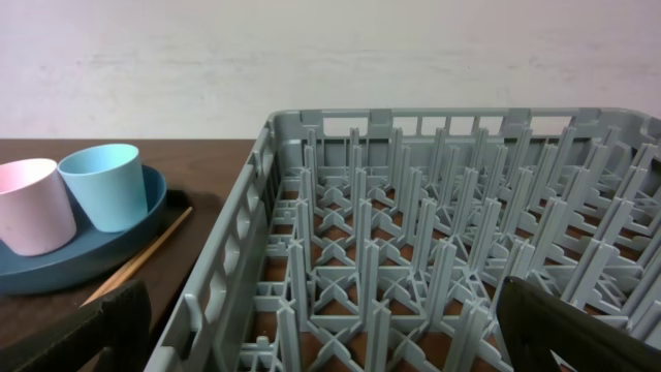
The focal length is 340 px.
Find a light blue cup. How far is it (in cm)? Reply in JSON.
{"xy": [114, 189], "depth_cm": 34.2}
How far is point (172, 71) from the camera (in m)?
0.57
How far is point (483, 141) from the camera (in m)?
0.42
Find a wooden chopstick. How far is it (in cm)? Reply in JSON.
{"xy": [134, 264], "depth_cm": 33.1}
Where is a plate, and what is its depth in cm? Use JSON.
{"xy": [95, 252], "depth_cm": 29.0}
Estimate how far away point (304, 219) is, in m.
0.30
